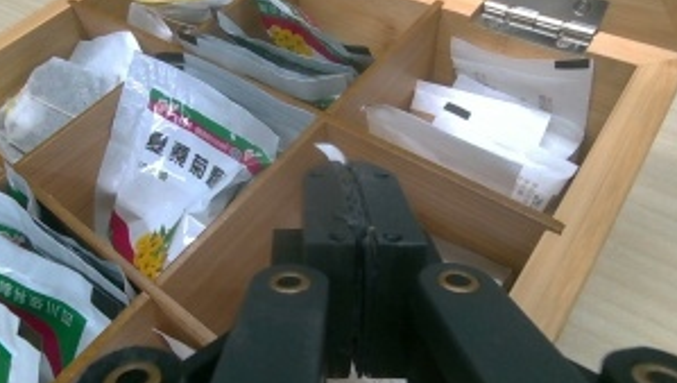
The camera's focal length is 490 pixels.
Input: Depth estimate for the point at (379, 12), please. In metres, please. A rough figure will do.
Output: 0.19 metres
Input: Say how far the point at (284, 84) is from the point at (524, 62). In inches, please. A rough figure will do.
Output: 3 inches
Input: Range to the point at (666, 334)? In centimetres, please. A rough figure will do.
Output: 18 centimetres
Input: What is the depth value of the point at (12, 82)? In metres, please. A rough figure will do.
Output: 0.19 metres
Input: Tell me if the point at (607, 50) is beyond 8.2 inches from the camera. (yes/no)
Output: No
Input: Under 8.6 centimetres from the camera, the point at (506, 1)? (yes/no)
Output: No
